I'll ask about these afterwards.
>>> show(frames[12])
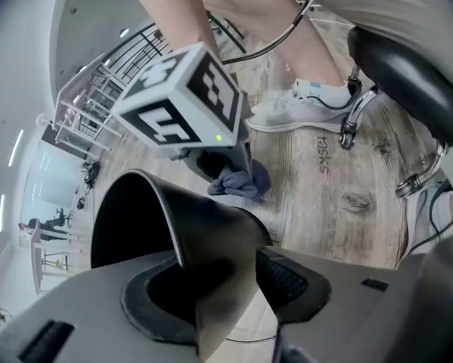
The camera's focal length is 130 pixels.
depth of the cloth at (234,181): 17 cm
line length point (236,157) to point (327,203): 23 cm
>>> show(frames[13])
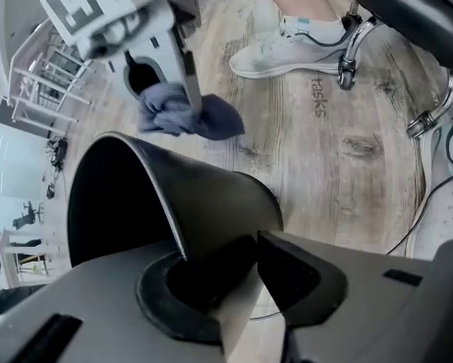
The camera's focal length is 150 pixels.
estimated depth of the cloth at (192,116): 12 cm
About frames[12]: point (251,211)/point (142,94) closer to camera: point (142,94)
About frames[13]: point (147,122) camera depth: 14 cm
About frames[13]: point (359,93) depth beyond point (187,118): 9 cm
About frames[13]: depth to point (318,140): 25 cm
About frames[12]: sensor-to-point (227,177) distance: 17 cm
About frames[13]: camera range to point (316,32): 15 cm
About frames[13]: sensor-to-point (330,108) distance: 24 cm
